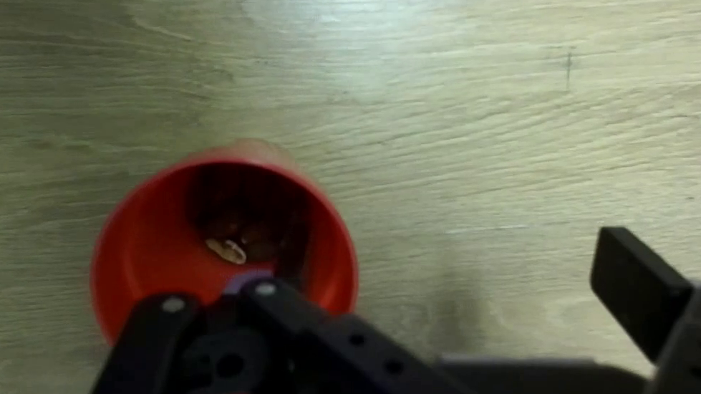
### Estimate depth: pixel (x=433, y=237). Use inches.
Estimated at 10.6 in.

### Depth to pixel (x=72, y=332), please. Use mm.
It's 259 mm away.

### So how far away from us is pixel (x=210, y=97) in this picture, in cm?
Looks like 24.3 cm.

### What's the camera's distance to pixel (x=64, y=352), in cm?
I'd say 26.0 cm.

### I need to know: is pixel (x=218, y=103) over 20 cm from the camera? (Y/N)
Y

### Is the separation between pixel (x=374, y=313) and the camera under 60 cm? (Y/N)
Y

